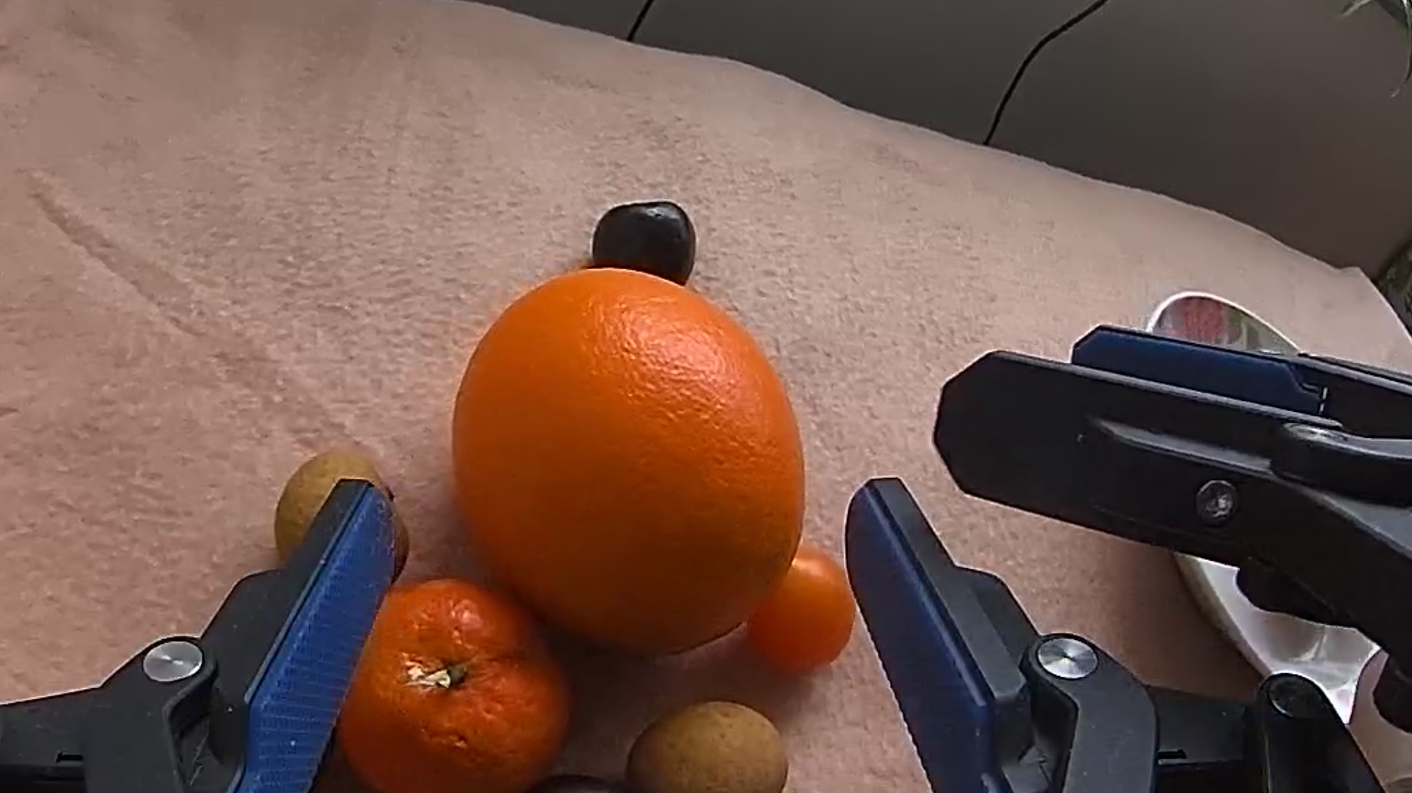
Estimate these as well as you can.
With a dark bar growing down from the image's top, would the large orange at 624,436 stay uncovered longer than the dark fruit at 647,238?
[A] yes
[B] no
A
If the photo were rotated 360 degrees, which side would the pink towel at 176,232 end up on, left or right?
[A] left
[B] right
A
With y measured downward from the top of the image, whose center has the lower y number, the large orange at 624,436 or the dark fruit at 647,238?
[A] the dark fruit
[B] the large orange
A
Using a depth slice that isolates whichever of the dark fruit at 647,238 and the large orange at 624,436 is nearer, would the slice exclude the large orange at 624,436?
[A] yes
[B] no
B
